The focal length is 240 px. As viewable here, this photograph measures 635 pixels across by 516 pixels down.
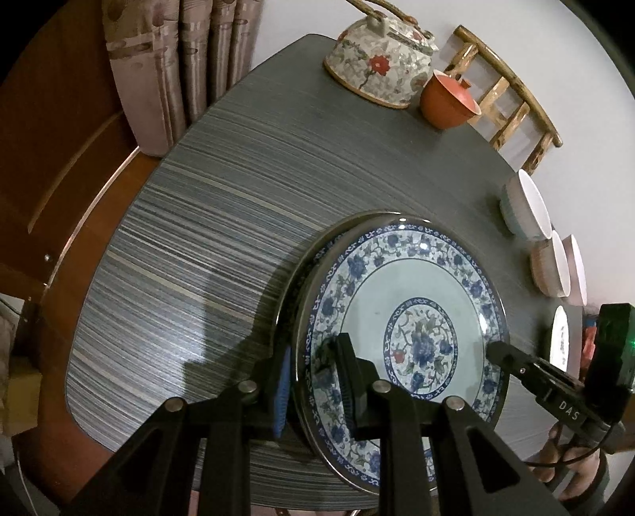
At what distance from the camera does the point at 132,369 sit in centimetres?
11.1

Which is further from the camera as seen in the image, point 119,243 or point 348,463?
point 119,243

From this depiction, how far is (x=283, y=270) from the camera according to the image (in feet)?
0.517

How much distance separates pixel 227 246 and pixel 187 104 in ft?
2.065

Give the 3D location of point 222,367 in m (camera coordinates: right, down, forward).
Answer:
(-0.055, 0.056, 0.131)

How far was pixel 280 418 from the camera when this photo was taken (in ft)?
0.230

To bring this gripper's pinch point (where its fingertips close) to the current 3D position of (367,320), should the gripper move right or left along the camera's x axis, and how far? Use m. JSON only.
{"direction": "right", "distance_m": 0.033}

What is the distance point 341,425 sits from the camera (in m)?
0.114

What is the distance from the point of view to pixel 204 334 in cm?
13.2

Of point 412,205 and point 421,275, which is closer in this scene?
point 421,275

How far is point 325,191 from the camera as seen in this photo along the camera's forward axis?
0.599 ft

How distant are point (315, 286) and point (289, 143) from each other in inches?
5.14

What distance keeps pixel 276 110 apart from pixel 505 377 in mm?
320

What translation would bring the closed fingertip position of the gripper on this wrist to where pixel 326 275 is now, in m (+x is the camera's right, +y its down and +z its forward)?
(0.007, -0.034, 0.001)

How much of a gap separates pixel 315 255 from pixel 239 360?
3.09 inches

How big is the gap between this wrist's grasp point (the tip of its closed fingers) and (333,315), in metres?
0.016

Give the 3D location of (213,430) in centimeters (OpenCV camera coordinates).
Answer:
(-2.9, 4.5, 5.5)

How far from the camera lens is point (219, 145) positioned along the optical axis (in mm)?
163

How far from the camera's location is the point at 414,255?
6.43 inches

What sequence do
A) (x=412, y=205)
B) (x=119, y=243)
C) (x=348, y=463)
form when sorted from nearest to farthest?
(x=348, y=463) < (x=119, y=243) < (x=412, y=205)

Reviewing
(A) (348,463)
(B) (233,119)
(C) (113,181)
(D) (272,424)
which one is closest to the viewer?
(D) (272,424)

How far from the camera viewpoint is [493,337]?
0.545 ft

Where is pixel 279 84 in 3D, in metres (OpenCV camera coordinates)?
(-0.036, -0.201, 0.201)

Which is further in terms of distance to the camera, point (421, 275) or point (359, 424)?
point (421, 275)

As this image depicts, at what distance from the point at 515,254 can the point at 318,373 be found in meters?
0.354

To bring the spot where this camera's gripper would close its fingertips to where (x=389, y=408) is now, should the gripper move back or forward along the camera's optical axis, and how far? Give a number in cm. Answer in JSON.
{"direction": "back", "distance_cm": 6.6}

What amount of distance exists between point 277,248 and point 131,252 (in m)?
0.100
